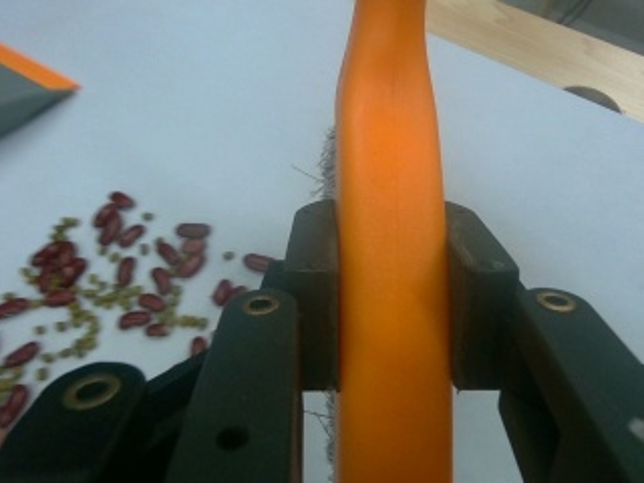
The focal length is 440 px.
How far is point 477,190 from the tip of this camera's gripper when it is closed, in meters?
0.156

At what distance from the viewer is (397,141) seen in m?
0.085

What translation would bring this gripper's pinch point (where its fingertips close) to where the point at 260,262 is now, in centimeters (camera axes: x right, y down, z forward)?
(-4.6, 0.4, 11.2)

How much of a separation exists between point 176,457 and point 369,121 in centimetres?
6.6

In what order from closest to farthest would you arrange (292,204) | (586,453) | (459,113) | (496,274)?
(586,453) → (496,274) → (292,204) → (459,113)

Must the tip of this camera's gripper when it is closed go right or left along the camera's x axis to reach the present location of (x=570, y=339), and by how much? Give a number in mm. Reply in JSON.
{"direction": "right", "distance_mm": 20}

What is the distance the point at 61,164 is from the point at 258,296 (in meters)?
0.235

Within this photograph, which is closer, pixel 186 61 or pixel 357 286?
pixel 357 286

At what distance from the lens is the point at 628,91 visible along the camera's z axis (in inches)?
11.64

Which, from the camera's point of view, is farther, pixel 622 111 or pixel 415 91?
pixel 622 111

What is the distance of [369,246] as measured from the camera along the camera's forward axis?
0.085 m

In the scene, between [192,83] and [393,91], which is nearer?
[393,91]

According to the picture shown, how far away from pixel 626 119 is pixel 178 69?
0.297 metres

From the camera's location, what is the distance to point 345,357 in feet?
0.274

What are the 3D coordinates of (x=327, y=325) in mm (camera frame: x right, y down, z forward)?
(1, 15, 78)

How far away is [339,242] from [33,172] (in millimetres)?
239

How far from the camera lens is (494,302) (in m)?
0.075

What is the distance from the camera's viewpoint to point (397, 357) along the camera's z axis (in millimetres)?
81

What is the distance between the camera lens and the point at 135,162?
25.9 cm

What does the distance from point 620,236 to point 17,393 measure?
11.90 inches

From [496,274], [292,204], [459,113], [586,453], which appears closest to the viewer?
[586,453]

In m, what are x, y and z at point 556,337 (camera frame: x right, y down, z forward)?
(0.035, 0.014, 0.062)

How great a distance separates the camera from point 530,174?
24.9cm

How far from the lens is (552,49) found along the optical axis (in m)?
0.319

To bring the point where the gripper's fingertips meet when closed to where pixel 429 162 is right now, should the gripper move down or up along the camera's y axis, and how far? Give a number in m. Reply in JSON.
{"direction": "up", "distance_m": 0.022}

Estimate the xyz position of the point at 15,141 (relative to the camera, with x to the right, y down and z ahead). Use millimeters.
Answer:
(-180, -59, 268)

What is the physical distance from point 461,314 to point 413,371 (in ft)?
0.046
